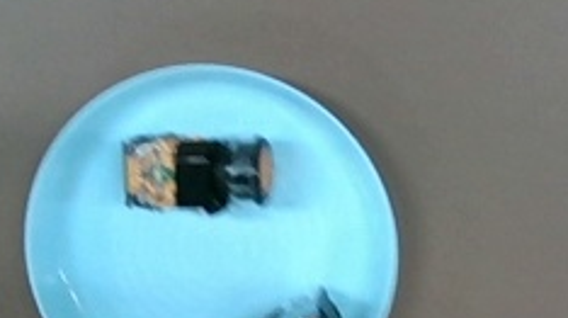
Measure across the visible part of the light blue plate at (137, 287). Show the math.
Physical span ≈ 18.6 cm
Edges: (25, 247), (396, 247)
Apparent span = 396 − 25 = 371 px
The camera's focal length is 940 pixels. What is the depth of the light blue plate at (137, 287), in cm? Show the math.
Distance from the camera = focal length × physical span ÷ apparent span = 940 × 18.6 ÷ 371 = 47.1 cm
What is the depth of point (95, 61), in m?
0.472
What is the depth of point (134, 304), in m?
0.490
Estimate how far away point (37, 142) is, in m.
0.479
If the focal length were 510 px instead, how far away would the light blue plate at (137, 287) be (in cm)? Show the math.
Distance from the camera = focal length × physical span ÷ apparent span = 510 × 18.6 ÷ 371 = 25.6 cm
